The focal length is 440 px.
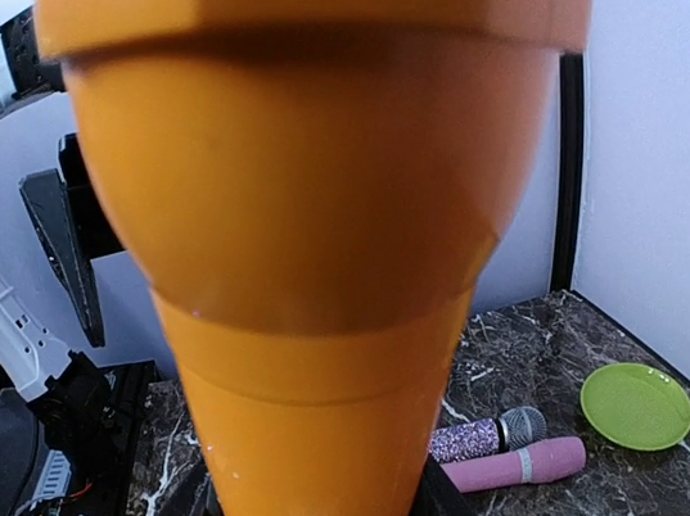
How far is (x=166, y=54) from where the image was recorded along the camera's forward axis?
31 mm

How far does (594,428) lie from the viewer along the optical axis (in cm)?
41.3

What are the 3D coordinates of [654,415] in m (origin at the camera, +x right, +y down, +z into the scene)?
(0.373, 0.187, 0.416)

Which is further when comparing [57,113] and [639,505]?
[57,113]

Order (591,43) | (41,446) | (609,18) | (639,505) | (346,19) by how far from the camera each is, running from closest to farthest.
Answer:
(346,19)
(639,505)
(41,446)
(609,18)
(591,43)

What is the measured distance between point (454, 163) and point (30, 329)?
1.478ft

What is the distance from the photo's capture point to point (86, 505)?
1.230 feet

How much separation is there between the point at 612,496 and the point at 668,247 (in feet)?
1.14

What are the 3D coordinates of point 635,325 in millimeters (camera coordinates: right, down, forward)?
(459, 106, 587)

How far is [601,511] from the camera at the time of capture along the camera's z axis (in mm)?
333

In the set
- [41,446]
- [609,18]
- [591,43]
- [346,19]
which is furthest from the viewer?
[591,43]

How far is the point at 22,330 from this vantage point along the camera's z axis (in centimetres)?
34.1

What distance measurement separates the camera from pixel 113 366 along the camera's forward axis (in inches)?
24.52

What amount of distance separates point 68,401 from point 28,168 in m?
0.34

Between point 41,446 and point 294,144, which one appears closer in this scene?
point 294,144

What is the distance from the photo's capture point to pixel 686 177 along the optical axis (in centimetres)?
45.2

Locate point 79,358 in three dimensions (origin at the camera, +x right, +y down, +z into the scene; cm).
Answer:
(-27.4, 10.6, 39.1)

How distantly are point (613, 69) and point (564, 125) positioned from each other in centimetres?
13.2

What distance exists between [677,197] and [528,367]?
311 mm

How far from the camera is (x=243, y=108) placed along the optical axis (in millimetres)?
33

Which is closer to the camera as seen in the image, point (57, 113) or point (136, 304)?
point (57, 113)

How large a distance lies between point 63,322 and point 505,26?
719mm

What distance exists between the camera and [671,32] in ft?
1.34
